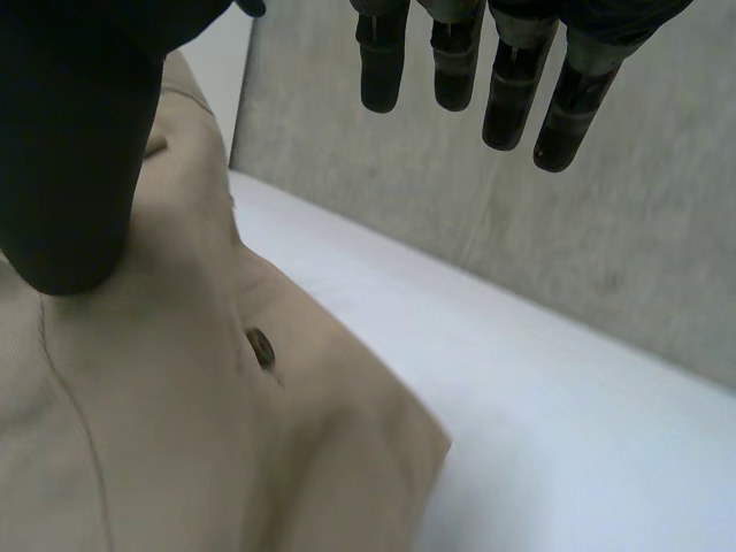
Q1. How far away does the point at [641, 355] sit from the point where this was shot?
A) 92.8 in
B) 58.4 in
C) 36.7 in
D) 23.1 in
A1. D) 23.1 in

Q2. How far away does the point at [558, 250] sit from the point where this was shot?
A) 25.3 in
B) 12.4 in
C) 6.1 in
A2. A) 25.3 in

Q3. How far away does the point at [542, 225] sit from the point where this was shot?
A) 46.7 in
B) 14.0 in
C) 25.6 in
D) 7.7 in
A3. C) 25.6 in

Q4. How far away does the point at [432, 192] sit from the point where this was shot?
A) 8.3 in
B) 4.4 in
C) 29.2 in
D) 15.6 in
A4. C) 29.2 in

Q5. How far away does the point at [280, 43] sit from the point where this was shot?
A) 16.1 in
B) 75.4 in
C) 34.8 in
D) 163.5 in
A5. C) 34.8 in

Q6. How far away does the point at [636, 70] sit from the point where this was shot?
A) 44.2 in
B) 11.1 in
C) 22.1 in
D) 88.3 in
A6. C) 22.1 in

